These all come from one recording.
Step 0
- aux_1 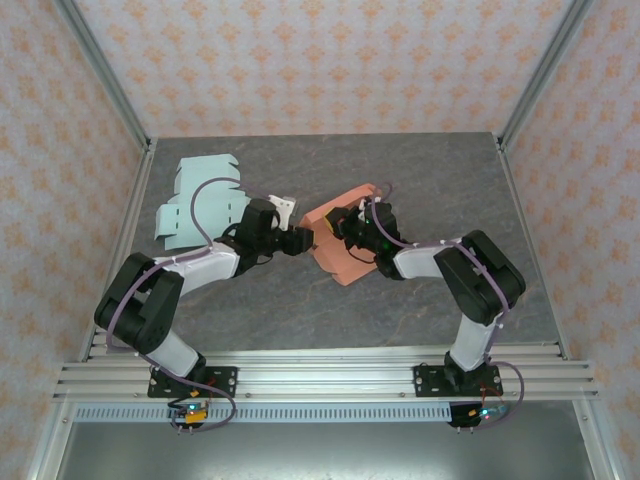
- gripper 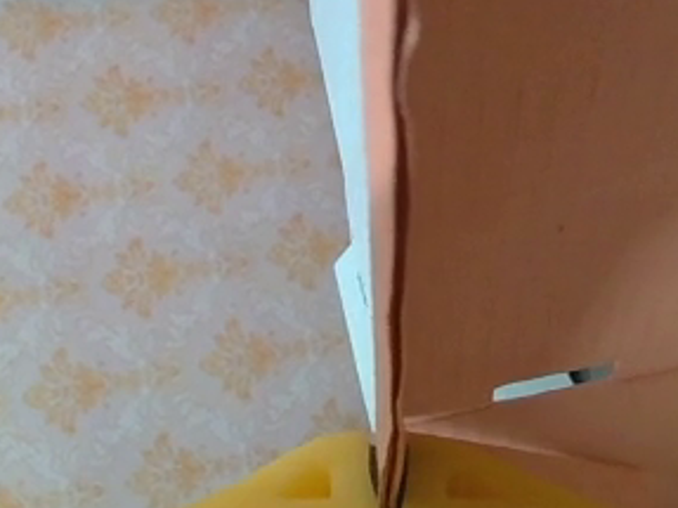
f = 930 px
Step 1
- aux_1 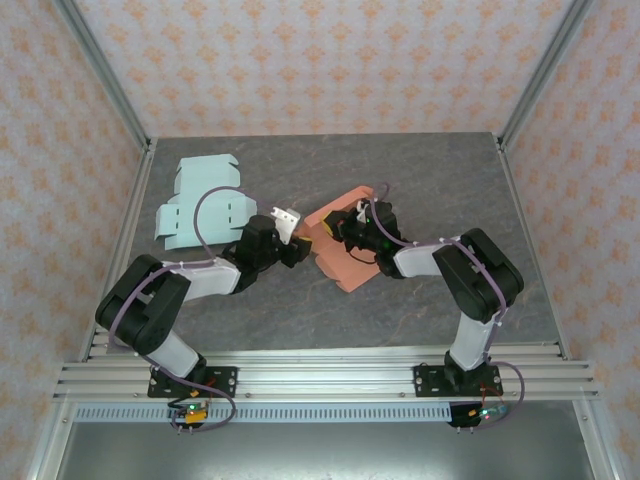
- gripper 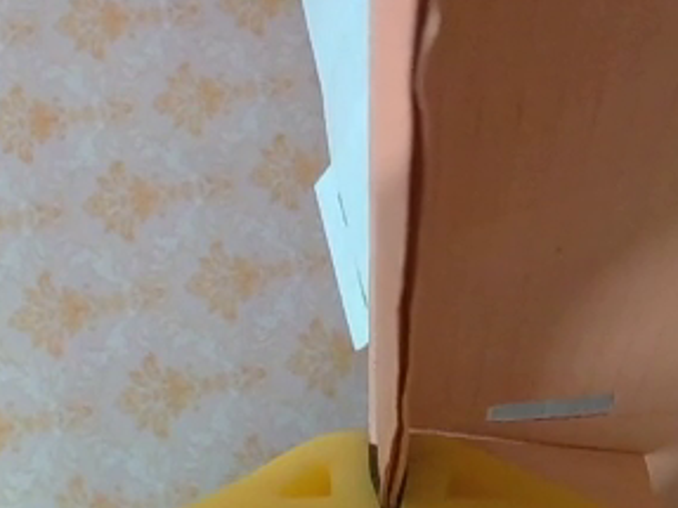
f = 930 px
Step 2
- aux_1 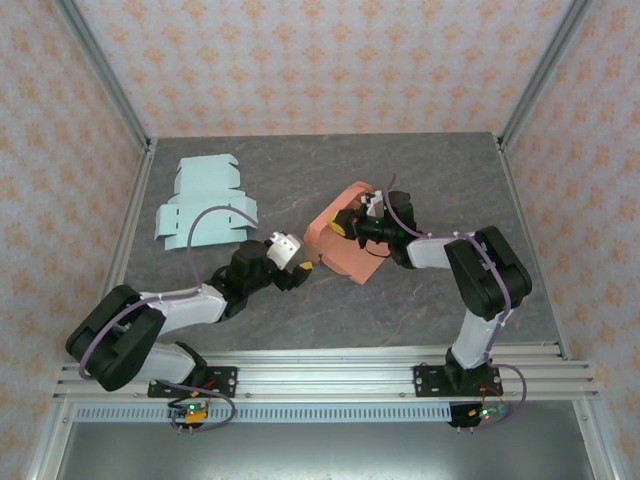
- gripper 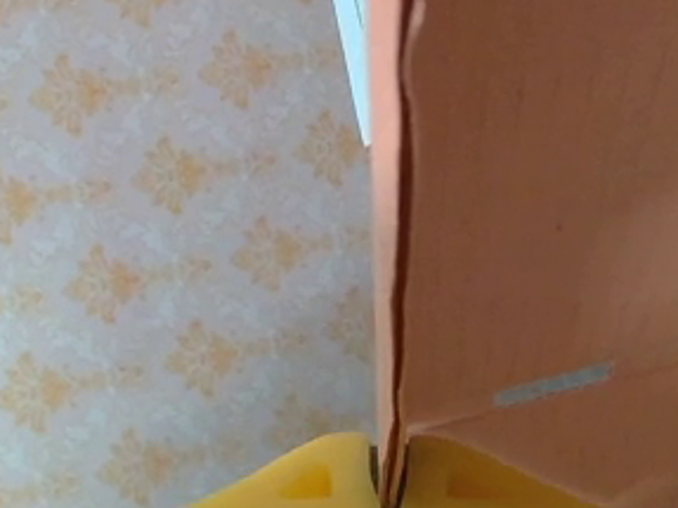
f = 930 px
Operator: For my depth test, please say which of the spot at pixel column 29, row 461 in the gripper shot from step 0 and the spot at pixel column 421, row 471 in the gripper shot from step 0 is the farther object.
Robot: spot at pixel column 29, row 461 in the gripper shot from step 0
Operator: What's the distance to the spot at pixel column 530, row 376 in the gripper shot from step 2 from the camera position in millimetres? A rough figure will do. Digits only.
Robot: 100
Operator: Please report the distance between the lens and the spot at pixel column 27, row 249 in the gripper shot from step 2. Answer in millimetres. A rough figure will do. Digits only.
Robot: 694
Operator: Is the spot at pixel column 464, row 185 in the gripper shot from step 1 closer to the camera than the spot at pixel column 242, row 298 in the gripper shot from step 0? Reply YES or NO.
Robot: YES
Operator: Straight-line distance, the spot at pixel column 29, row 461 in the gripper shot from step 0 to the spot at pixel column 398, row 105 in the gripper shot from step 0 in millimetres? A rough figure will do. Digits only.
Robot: 666
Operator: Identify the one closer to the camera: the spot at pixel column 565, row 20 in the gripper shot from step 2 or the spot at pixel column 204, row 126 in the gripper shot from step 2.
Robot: spot at pixel column 565, row 20 in the gripper shot from step 2
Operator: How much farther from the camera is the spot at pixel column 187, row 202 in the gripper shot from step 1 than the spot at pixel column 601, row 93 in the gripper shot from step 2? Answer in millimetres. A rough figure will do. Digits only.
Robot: 628
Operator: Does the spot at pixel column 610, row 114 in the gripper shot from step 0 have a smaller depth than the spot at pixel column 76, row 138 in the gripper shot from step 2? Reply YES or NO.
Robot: YES
